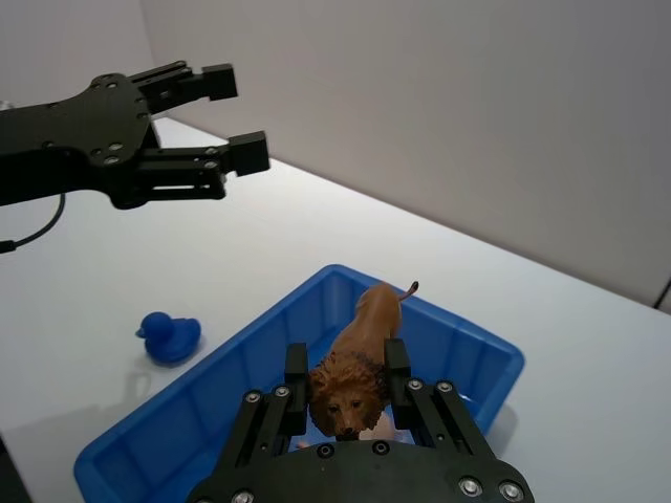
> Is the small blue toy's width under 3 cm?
Nope
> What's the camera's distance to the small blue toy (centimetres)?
36.9 cm
